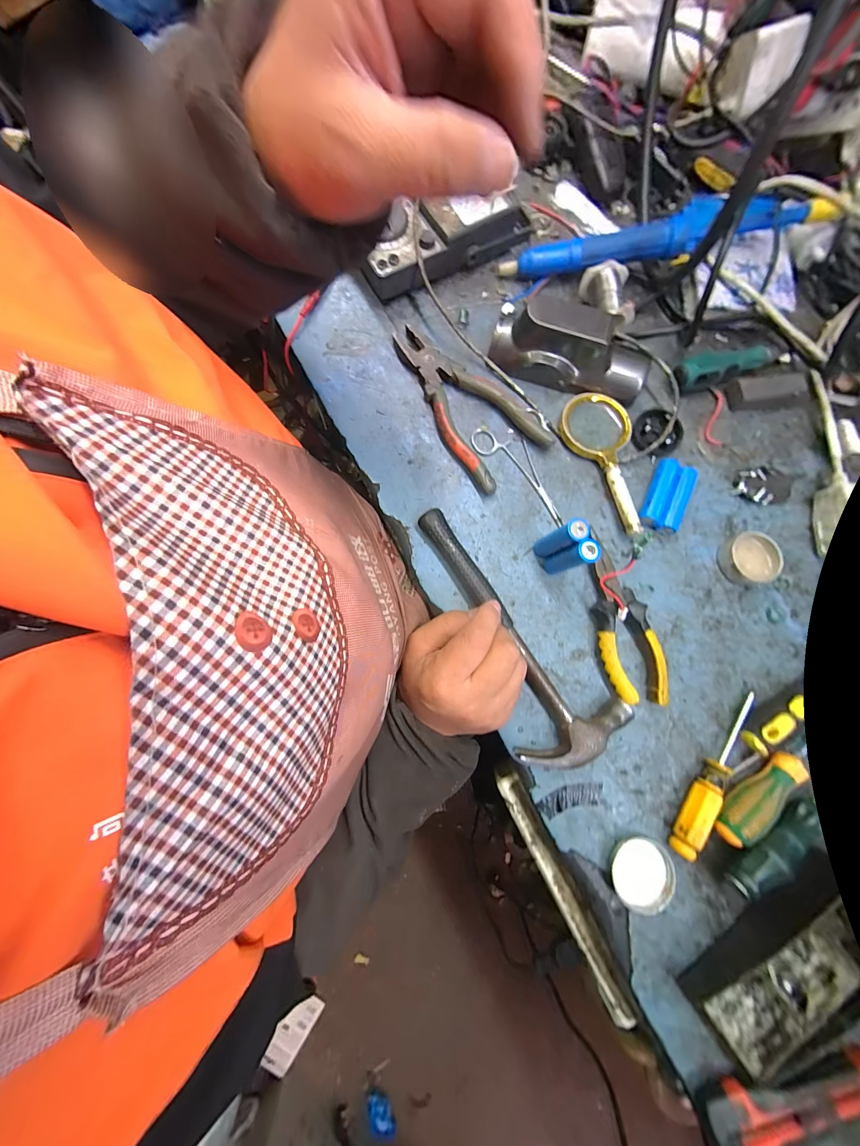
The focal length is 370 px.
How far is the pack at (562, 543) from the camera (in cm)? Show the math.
Edge pixels: (541, 568), (596, 540)
Physical span parallel to the image plane ≈ 5.3 cm
Apparent span = √((596 - 541)² + (568 - 540)²) = 62 px
Depth = focal length · physical span / apparent span = 370 · 5.3 / 62 = 31.6 cm
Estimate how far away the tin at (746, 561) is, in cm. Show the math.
Edge pixels: (717, 559), (784, 559)
Physical span parallel to the image plane ≈ 6.3 cm
Apparent span = 784 - 717 = 67 px
Depth = focal length · physical span / apparent span = 370 · 6.3 / 67 = 34.8 cm
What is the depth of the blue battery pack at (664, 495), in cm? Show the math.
Edge pixels: (679, 461), (654, 529)
Physical span parallel to the image plane ≈ 7.0 cm
Apparent span = √((679 - 654)² + (529 - 461)²) = 72 px
Depth = focal length · physical span / apparent span = 370 · 7.0 / 72 = 36.0 cm
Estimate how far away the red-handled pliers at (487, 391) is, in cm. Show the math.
Edge pixels: (394, 334), (552, 445)
Physical span parallel to the image plane ≈ 19.4 cm
Apparent span = √((552 - 394)² + (445 - 334)²) = 193 px
Depth = focal length · physical span / apparent span = 370 · 19.4 / 193 = 37.2 cm
